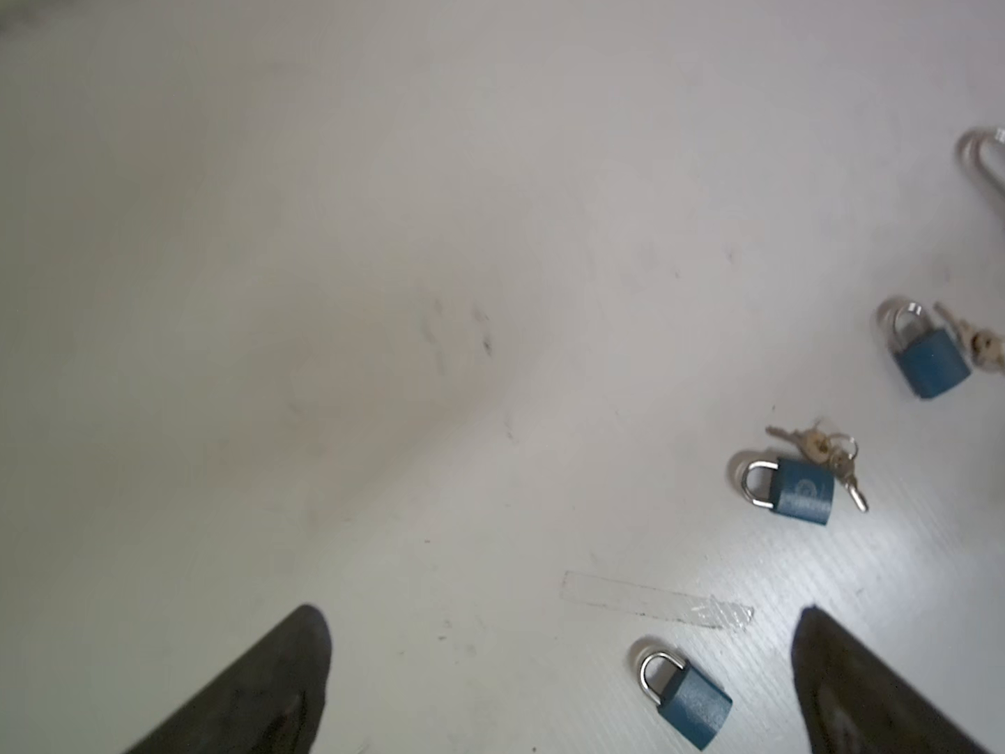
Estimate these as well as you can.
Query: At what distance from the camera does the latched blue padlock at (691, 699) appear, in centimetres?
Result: Depth: 20.9 centimetres.
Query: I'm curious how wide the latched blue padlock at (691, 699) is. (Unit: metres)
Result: I'd estimate 0.025 metres.
